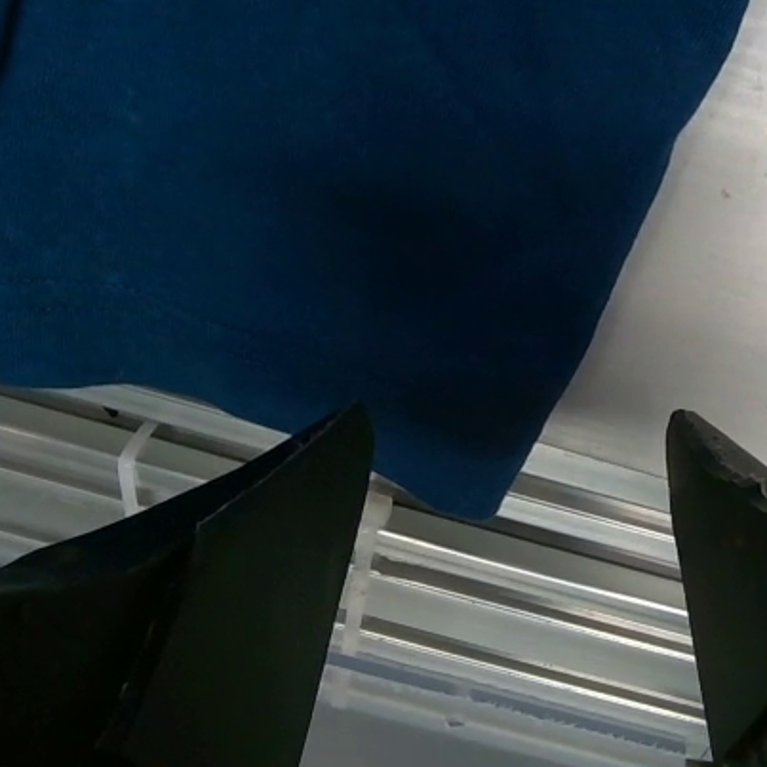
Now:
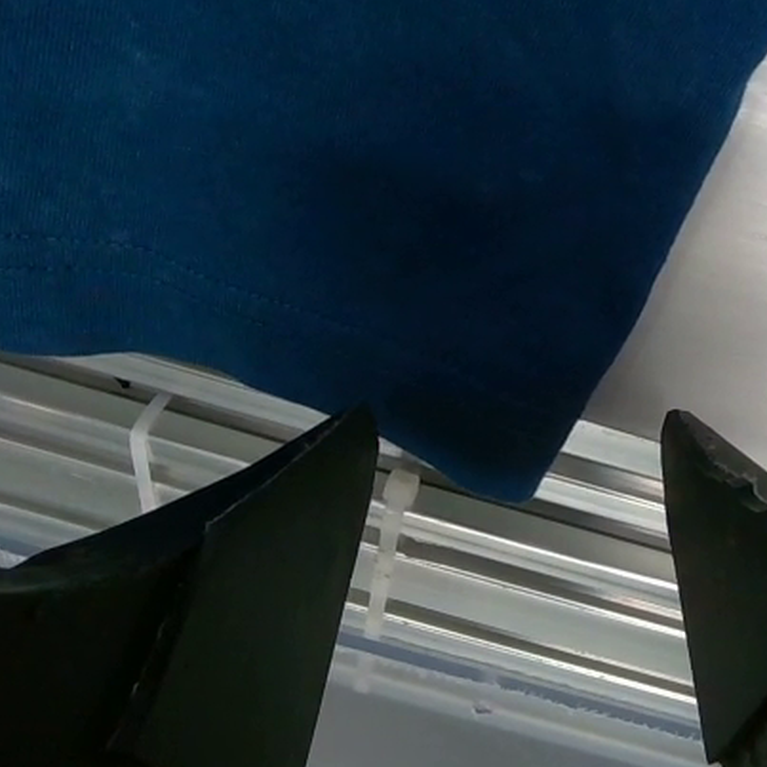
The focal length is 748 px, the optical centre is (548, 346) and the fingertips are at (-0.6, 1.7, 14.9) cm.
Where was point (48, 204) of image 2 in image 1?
[48, 251]
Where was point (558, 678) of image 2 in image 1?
[528, 691]
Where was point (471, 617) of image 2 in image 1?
[443, 632]
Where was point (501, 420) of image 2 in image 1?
[464, 444]
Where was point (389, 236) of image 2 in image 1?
[359, 277]
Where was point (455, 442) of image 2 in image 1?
[425, 459]
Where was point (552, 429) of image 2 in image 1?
[515, 446]
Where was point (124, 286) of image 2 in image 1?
[117, 324]
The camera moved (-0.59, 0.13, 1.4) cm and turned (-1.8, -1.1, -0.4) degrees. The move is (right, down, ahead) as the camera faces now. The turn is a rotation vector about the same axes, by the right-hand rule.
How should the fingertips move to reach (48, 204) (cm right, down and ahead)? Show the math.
Same point in image 1: (48, 251)
Lens distortion: small
With the camera's turn undone = (48, 251) rotated by (1.8, 1.1, 0.4) degrees = (67, 225)
Shift in y = 225 − 204 = 21 px
Pixels from centre = 225 − 346 = -121 px
Depth = (focal length × move down − pixels from centre × move ahead) / shift = (748 × 0.13 − (-121) × 1.4) / 21 = (97.24 − (-169.4)) / 21 = 266.64 / 21 = 12.7 cm
Right of the camera = (x − centre x) × depth / focal length = (48 − 548) × 12.7 / 748 = -8.5 cm
Down from the camera = (y − centre y) × depth / focal length = (204 − 346) × 12.7 / 748 = -2.4 cm
From the fingertips = (right, down, depth) − fingertips = (-8.5, -2.4, 12.7) − (-0.6, 1.7, 14.9) = (-7.9, -4.1, -2.2) cm
Between the fingers? no
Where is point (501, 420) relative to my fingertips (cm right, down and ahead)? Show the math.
Same point in image 1: (464, 444)
Lens distortion: small
With the camera's turn undone = (464, 444) rotated by (1.8, 1.1, 0.4) degrees = (478, 419)
Shift in x = 478 − 501 = -23 px
Pixels from centre = 478 − 548 = -70 px
Depth = (focal length × move right − pixels from centre × move ahead) / shift = (748 × (-0.59) − (-70) × 1.4) / (-23) = (-441.32 − (-98)) / (-23) = -343.32 / (-23) = 14.9 cm
Right of the camera = (x − centre x) × depth / focal length = (501 − 548) × 14.9 / 748 = -0.9 cm
Down from the camera = (y − centre y) × depth / focal length = (420 − 346) × 14.9 / 748 = 1.5 cm
From the fingertips = (right, down, depth) − fingertips = (-0.9, 1.5, 14.9) − (-0.6, 1.7, 14.9) = (-0.3, -0.2, 0.0) cm
Between the fingers? yes
